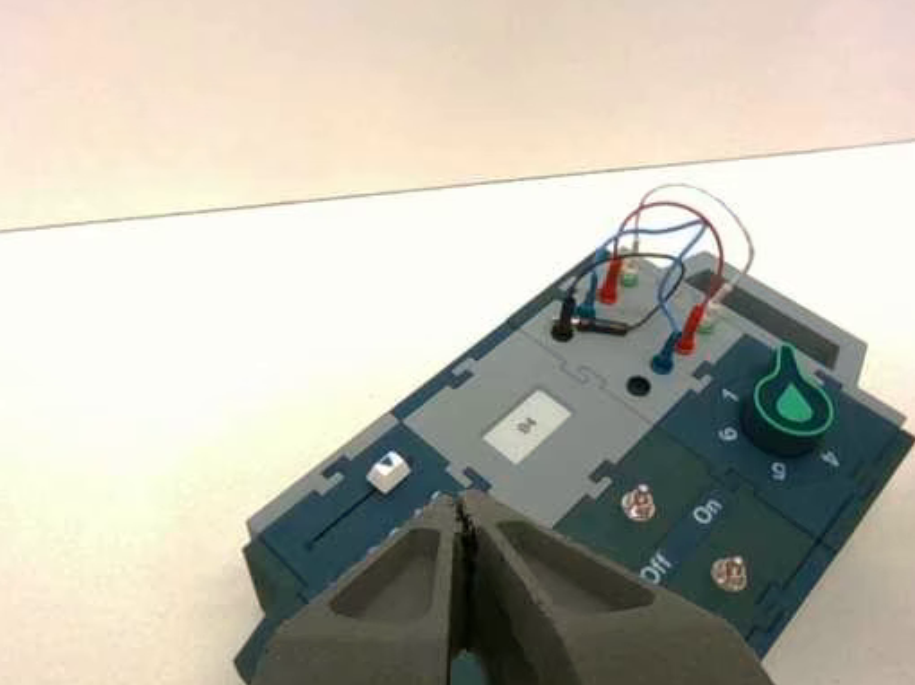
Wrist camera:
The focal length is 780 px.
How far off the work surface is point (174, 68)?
around 131 mm
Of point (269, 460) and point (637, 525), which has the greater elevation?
point (637, 525)
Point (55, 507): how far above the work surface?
around 0 mm
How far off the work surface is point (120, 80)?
around 125 mm
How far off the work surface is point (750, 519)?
around 88 mm
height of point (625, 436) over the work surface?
around 88 mm
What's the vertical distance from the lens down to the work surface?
around 436 mm
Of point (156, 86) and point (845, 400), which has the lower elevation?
point (845, 400)
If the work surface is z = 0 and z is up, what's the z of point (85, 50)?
around 149 mm
